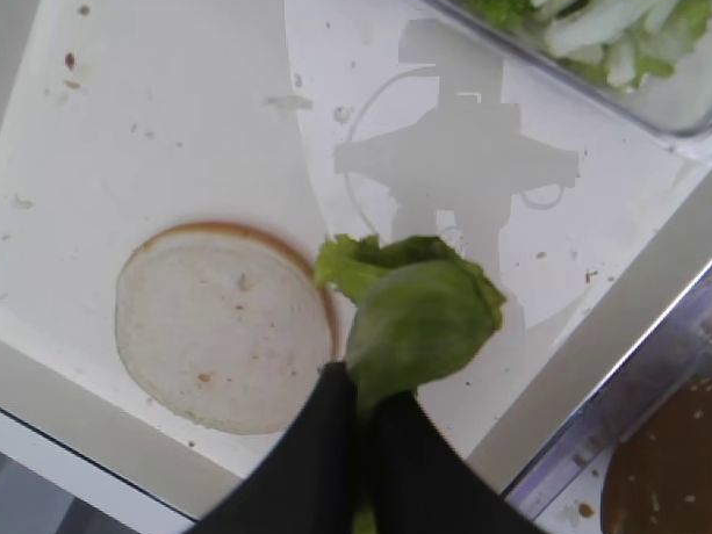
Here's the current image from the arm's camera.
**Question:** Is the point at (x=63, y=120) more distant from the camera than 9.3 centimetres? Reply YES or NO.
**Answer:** YES

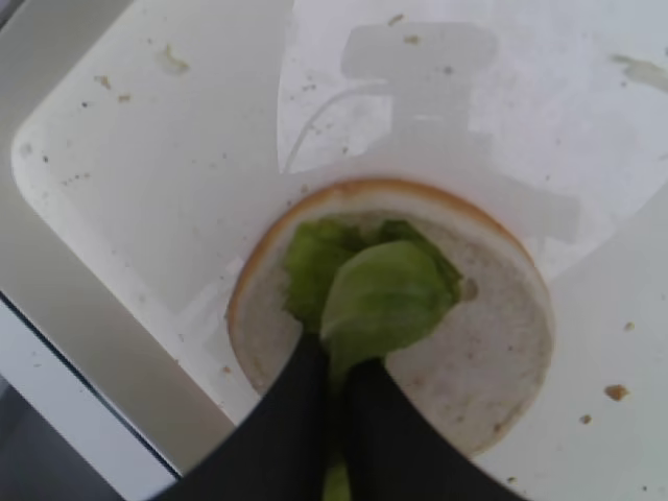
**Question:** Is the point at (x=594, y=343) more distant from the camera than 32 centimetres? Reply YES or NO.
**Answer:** NO

